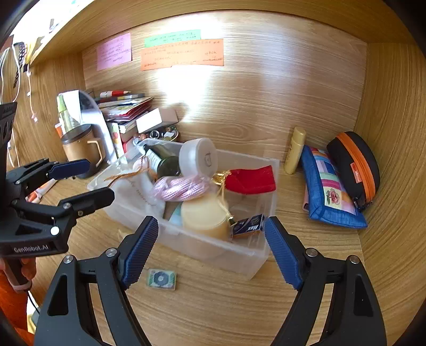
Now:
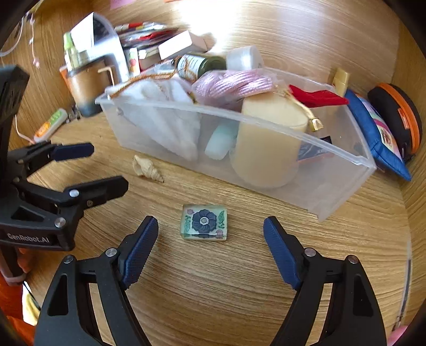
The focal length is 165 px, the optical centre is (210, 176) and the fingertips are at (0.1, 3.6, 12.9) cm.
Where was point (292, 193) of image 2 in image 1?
[224, 261]
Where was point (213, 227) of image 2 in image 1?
[166, 282]
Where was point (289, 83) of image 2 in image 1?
[234, 167]
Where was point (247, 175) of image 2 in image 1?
[191, 250]
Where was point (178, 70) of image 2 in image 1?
[143, 169]
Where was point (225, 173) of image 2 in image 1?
[177, 247]
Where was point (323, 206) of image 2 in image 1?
[248, 271]
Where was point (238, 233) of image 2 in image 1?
[184, 286]
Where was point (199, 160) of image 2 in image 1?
[160, 238]
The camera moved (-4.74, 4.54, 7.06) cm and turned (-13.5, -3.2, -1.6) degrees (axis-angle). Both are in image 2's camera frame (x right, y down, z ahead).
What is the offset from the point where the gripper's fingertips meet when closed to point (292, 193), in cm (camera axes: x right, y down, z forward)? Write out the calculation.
Same point in image 1: (224, 261)
Lens distortion: too large to triangulate
Estimated depth ≈ 12.3 cm
Right of the camera ≈ 6.8 cm
Down from the camera ≈ 1.4 cm
Offset = (right, down, depth) − fingertips = (6.8, 1.4, 12.3) − (0.1, 3.6, 12.9) = (6.7, -2.2, -0.6) cm
Would the fingertips close on that exact spot? no
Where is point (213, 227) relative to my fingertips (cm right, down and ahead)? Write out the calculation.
Same point in image 1: (166, 282)
Lens distortion: too large to triangulate
Estimated depth ≈ 11.6 cm
Right of the camera = (x − centre x) × depth / focal length = (213 − 210) × 11.6 / 165 = 0.2 cm
Down from the camera = (y − centre y) × depth / focal length = (227 − 176) × 11.6 / 165 = 3.6 cm
Offset = (right, down, depth) − fingertips = (0.2, 3.6, 11.6) − (0.1, 3.6, 12.9) = (0.1, 0.0, -1.3) cm
Would the fingertips close on that exact spot? yes
